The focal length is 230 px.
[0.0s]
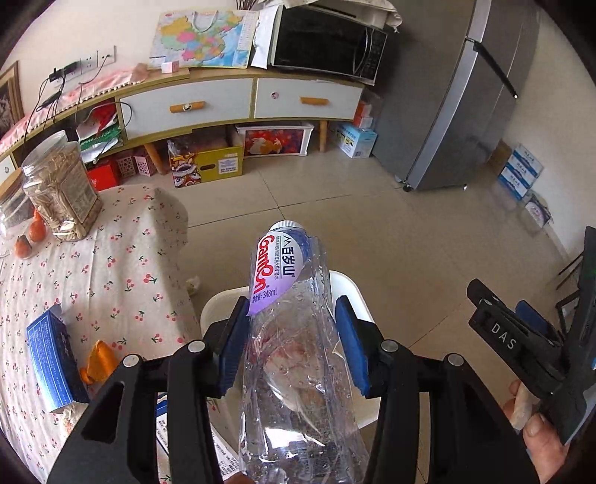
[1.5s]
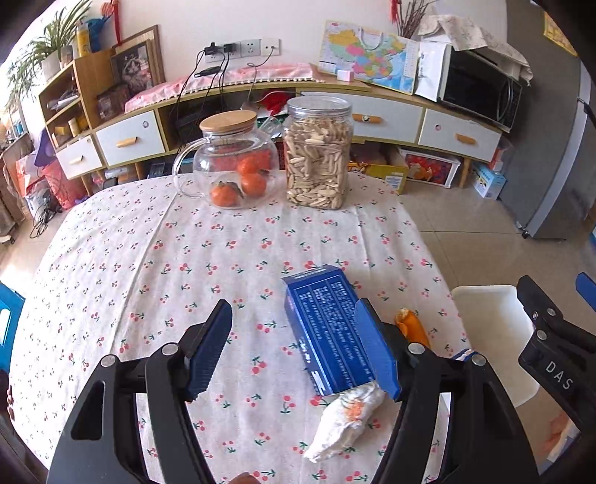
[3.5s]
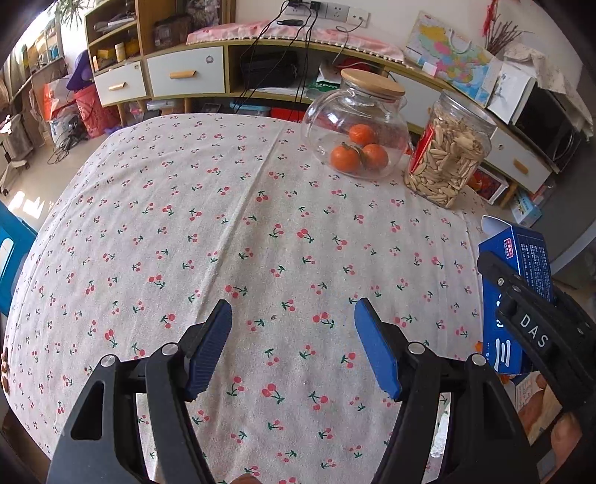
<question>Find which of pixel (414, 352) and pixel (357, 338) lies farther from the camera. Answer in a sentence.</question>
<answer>From the camera's viewpoint, the farther of pixel (414, 352) and pixel (357, 338) is pixel (357, 338).</answer>
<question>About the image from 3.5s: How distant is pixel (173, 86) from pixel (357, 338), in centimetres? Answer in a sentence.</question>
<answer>Between pixel (357, 338) and pixel (173, 86), the distance is 103.7 centimeters.</answer>
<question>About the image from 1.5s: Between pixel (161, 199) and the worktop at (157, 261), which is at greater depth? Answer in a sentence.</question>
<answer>Between pixel (161, 199) and the worktop at (157, 261), the more distant from the lens is pixel (161, 199).</answer>
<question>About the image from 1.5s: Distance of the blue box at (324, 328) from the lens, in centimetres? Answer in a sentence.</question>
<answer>Looking through the camera, the blue box at (324, 328) is about 17.9 centimeters away.</answer>
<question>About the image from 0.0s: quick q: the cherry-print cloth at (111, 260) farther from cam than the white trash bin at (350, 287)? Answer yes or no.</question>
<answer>No</answer>
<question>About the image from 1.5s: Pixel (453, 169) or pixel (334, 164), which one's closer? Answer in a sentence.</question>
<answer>Comparing how far pixel (334, 164) and pixel (453, 169) are from the camera, the nearer is pixel (334, 164).</answer>
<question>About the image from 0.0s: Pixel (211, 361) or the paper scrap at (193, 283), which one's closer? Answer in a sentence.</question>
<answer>Of the paper scrap at (193, 283) and pixel (211, 361), nearest the camera position is pixel (211, 361).</answer>
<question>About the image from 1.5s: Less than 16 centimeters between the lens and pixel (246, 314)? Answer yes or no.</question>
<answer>No</answer>
